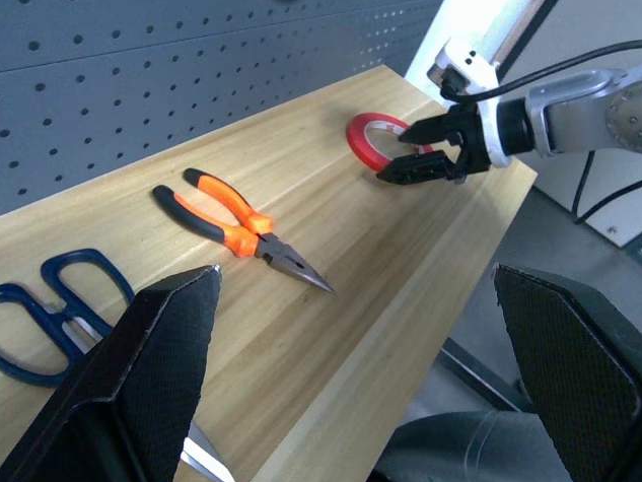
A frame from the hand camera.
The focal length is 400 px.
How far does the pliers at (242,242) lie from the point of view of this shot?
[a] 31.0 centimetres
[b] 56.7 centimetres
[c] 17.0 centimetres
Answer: a
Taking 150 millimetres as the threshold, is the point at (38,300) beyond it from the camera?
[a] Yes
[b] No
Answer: a
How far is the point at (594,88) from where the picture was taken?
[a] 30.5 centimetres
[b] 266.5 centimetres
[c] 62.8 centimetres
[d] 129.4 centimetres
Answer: a
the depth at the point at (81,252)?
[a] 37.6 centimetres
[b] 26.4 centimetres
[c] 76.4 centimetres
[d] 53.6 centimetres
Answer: b
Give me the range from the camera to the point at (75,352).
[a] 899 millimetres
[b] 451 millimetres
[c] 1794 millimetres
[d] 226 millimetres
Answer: d
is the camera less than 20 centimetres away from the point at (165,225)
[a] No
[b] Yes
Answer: a
